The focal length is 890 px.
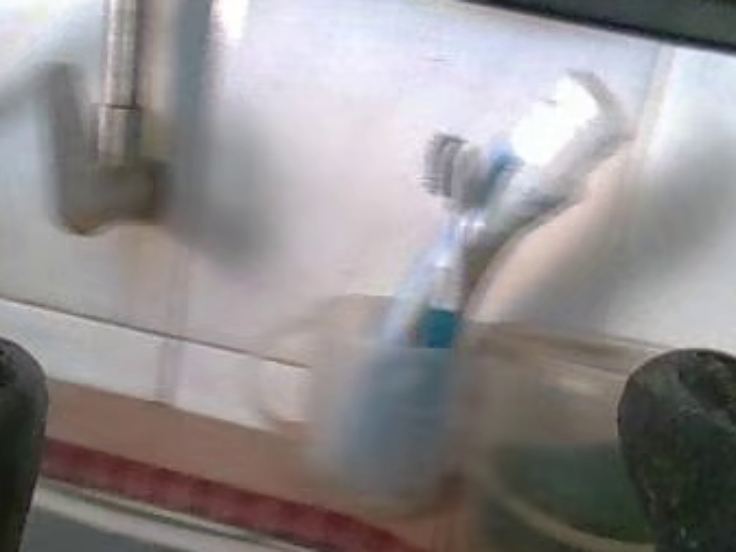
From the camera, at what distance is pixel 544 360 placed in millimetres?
303

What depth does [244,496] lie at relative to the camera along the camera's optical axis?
0.366 metres

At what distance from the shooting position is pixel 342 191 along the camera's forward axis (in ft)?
1.315

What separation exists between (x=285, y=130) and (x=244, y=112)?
0.067ft

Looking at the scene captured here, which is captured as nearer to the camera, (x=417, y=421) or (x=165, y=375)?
(x=417, y=421)

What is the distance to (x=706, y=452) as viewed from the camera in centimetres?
8.7

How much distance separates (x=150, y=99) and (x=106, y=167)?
5.1 centimetres

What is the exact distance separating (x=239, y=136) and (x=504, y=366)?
0.552 ft

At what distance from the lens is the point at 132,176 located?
37.0cm

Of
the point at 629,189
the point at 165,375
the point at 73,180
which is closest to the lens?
the point at 73,180

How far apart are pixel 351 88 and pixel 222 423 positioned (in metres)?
0.169

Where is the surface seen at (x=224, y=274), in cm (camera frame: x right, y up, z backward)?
(-6.9, 0.1, -41.7)

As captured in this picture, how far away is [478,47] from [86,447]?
24.0 cm

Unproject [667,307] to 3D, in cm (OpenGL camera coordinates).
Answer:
(12.5, -1.4, -39.2)

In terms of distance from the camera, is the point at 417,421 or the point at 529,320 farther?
the point at 529,320

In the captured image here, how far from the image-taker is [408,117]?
391 mm

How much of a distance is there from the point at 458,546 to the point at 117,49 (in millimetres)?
243

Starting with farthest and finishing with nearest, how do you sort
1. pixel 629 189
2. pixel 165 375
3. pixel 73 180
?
pixel 165 375 → pixel 629 189 → pixel 73 180

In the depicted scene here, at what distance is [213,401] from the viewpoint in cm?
43.0

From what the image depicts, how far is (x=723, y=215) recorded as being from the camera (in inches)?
15.06

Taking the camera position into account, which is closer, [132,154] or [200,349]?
[132,154]

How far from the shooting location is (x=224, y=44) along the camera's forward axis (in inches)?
15.53

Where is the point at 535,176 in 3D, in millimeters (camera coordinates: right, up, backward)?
(55, 33, -310)
